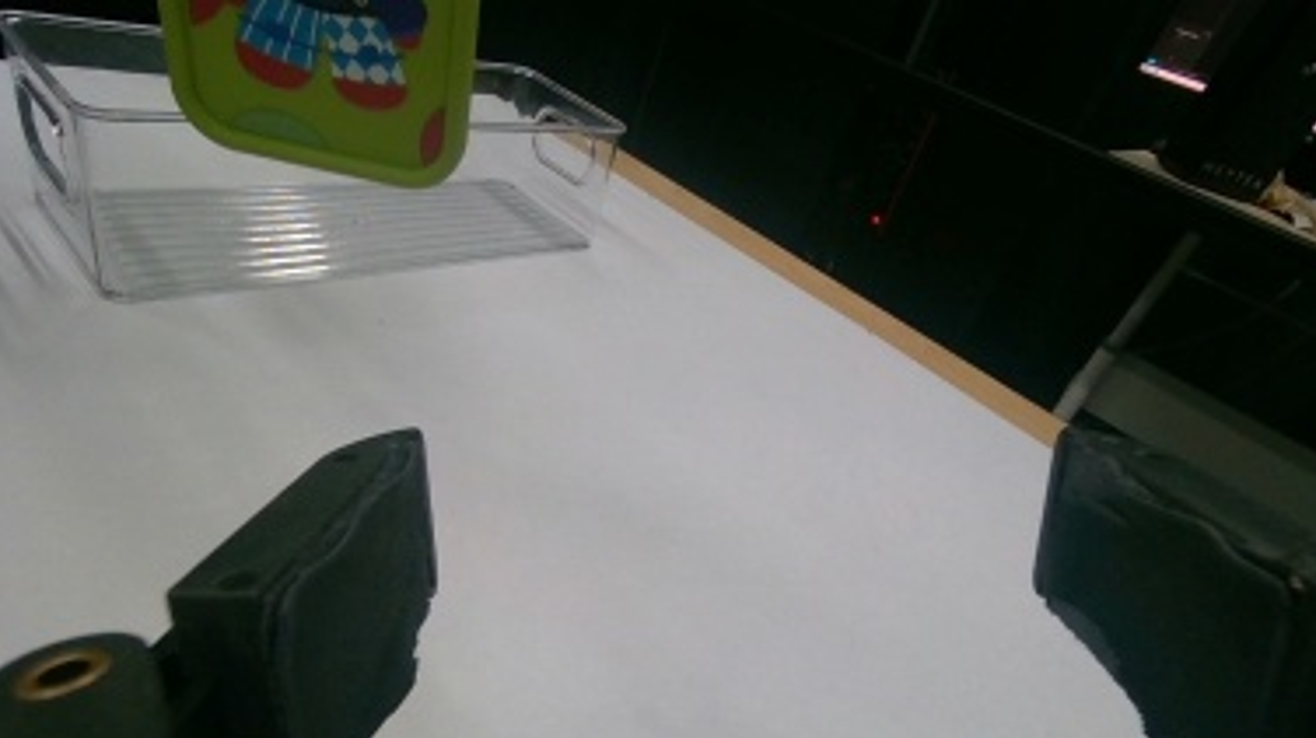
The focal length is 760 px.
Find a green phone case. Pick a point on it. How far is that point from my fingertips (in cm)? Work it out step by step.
Where the fingertips would meet: at (727, 463), depth ≈ 11.2 cm
Green phone case: at (320, 82), depth ≈ 19.6 cm
Ahead = object depth − fingertip depth = 19.6 − 11.2 = 8.4 cm
Right of the fingertips ≈ -9.9 cm
Down from the fingertips ≈ -9.4 cm
Total distance = √(ahead² + right² + down²) = √(8.4² + (-9.9)² + (-9.4)²) = 16.0 cm
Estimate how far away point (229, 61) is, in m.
0.193
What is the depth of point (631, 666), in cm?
22.7
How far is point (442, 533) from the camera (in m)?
0.246
